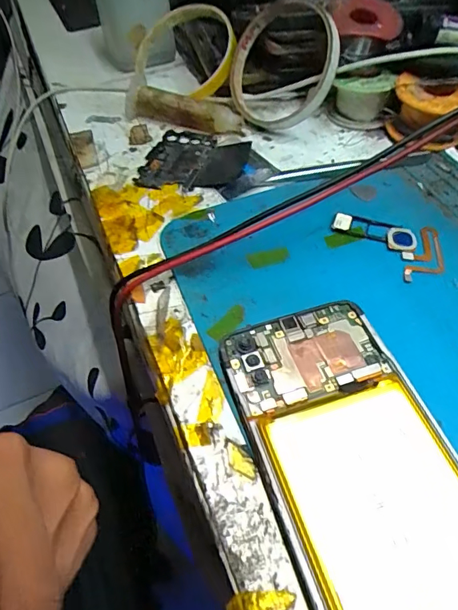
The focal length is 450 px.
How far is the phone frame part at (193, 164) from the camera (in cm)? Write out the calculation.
Endpoints: (145, 158), (248, 162)
Actual size ≈ 7.0 cm
Size in the image = sqrt((248 - 145)^2 + (162 - 158)^2) = 103 px
Depth = focal length * actual size / size in the image = 450 * 7.0 / 103 = 30.6 cm
